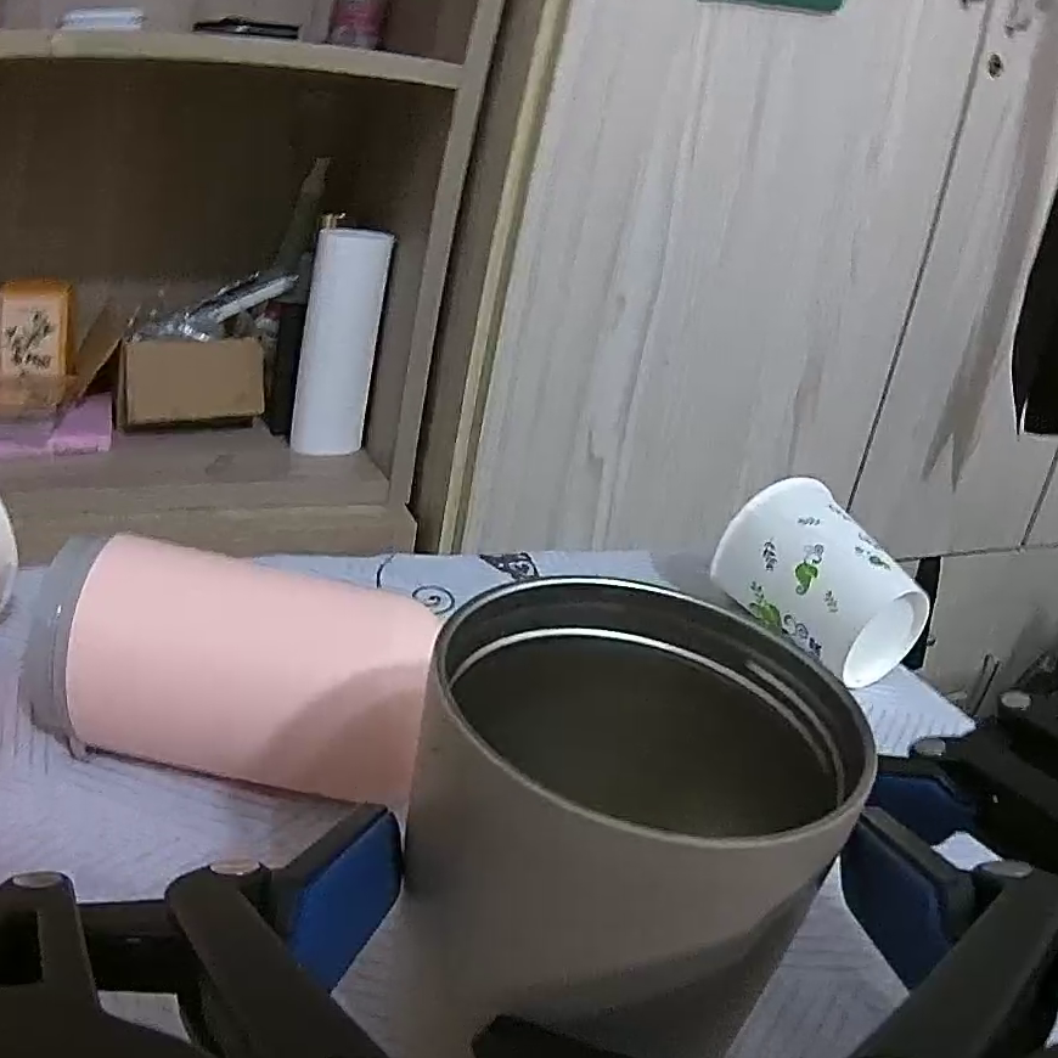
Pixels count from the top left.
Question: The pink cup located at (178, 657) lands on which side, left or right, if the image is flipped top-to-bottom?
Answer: left

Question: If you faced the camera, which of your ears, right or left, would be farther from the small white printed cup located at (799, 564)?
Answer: right

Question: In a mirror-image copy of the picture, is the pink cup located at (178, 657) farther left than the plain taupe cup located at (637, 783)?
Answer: no

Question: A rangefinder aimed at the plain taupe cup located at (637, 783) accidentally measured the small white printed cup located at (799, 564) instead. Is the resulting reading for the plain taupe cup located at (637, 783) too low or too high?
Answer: too high

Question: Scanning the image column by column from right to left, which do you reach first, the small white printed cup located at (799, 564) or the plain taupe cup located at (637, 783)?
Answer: the small white printed cup

